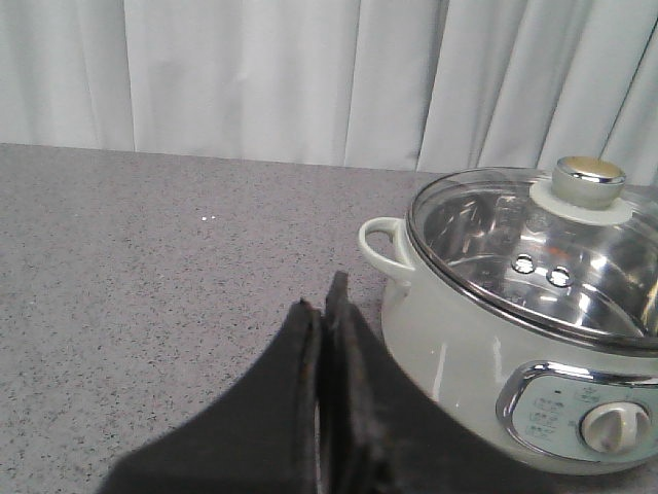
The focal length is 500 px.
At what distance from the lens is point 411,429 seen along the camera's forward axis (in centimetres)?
6.9

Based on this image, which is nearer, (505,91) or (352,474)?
(352,474)

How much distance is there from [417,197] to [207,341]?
0.737 feet

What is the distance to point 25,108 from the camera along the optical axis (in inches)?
28.80

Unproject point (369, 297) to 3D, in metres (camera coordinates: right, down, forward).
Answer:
(0.041, 0.076, 0.518)

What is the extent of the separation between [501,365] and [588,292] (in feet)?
0.60

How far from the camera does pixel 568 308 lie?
45.1 centimetres

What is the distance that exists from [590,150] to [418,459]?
2.759 feet

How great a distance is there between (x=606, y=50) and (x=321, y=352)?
0.75m

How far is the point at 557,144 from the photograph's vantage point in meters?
0.78

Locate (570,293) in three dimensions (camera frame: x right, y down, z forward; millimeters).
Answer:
(216, 63, 456)

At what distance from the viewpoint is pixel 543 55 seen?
27.82 inches

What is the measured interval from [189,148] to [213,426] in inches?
29.47

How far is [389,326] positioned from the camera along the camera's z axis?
1.361 ft

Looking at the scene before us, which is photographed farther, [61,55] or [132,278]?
[61,55]

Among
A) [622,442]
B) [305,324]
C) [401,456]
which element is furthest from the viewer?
[622,442]

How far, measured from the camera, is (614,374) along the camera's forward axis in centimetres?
29.2

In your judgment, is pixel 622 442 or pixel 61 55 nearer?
pixel 622 442

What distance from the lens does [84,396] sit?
39.1 cm

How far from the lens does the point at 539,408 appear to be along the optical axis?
1.016 ft

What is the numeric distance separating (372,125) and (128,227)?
1.224 ft

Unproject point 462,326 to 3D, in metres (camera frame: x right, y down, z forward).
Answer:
(0.086, 0.067, 0.330)

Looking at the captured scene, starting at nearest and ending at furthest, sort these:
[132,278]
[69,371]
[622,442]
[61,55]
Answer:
1. [622,442]
2. [69,371]
3. [132,278]
4. [61,55]
